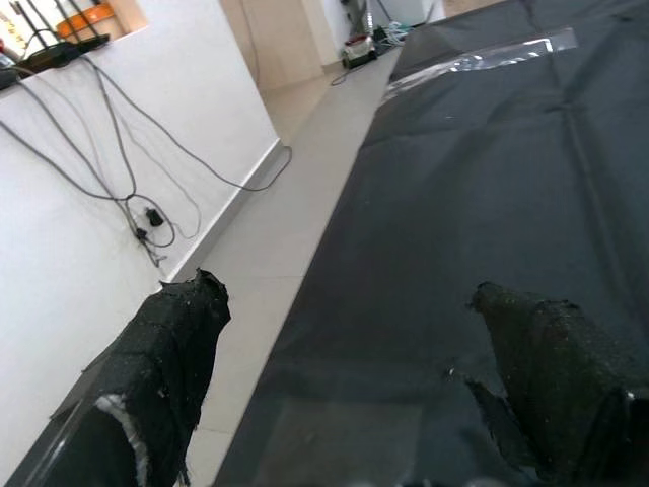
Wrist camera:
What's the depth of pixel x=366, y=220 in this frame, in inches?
roughly 10.2 in
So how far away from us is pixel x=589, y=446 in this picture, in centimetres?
roughly 6.5 cm
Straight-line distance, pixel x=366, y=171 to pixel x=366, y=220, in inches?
roughly 2.5 in
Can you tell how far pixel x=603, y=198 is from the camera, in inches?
roughly 8.2 in
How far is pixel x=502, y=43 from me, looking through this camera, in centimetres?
roughly 42.6 cm
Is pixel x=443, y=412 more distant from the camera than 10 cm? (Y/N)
Y
